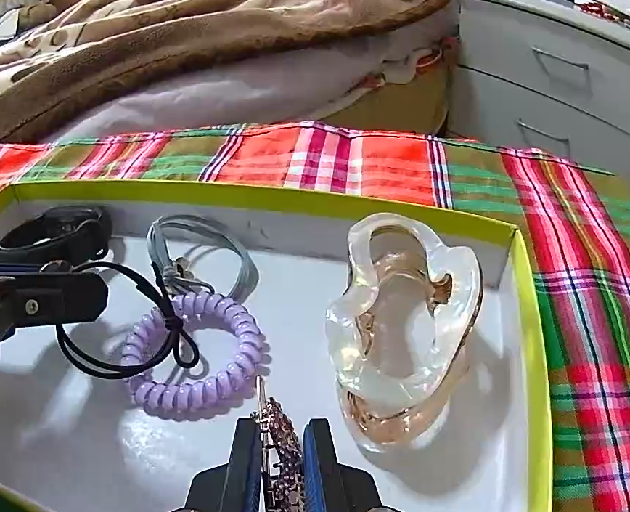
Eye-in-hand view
range the surface at [30, 212] to the surface at [470, 316]:
24.3cm.
the surface at [86, 77] / the surface at [9, 468] distance:
48.8cm.
the surface at [30, 212] camera range:
22.9cm.
camera depth of the surface at [86, 77]:
46.8cm.
the surface at [401, 445] depth value:
13.5cm.
camera-to-surface at [412, 182] distance:
24.8cm.
the surface at [207, 187] observed depth:
20.1cm.
